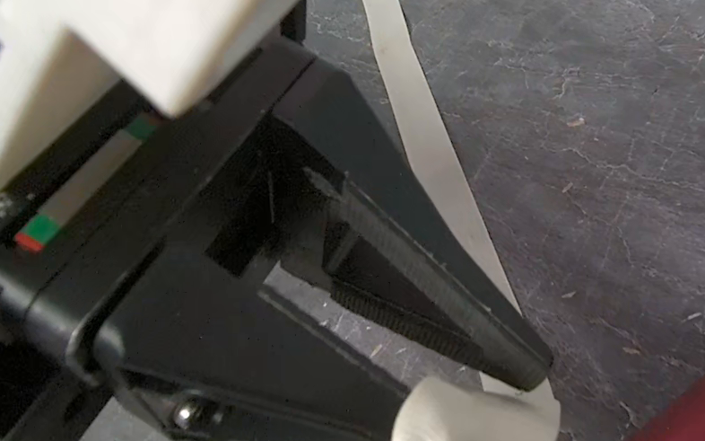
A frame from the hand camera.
Query: How far from the camera would you say the spot at pixel (x=592, y=408) is? Tell me briefly.
Result: Approximately 22.0 cm.
Query: How far from the camera would you say the spot at pixel (x=3, y=5) is? Tell me briefly.
Result: Approximately 7.0 cm.
Query: How far from the camera would you say the spot at pixel (x=352, y=189) is? Tell me briefly.
Result: Approximately 12.6 cm.
Query: How far from the camera would you say the spot at pixel (x=684, y=228) is? Tell me briefly.
Result: Approximately 24.2 cm.
Query: How far from the camera would you say the spot at pixel (x=535, y=62) is? Tell me briefly.
Result: Approximately 33.3 cm.
Query: How far from the camera would you say the spot at pixel (x=321, y=150) is? Tell me briefly.
Result: Approximately 12.5 cm.
